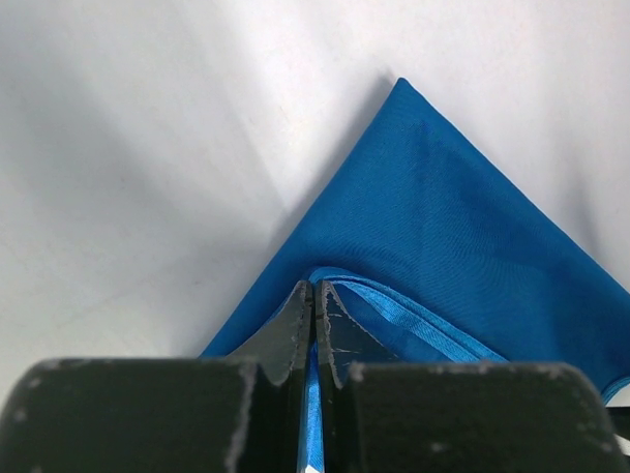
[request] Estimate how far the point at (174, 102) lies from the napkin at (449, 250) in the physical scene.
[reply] roughly 13.4 centimetres
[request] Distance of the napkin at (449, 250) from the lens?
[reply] roughly 19.0 centimetres
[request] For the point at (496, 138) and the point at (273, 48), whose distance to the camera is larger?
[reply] the point at (496, 138)
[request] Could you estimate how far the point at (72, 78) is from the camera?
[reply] roughly 13.3 centimetres
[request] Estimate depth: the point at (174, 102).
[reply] roughly 14.3 centimetres
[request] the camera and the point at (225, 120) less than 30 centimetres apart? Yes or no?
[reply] yes
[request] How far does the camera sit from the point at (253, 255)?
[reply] roughly 16.7 centimetres
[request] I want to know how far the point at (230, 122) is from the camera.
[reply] roughly 15.0 centimetres
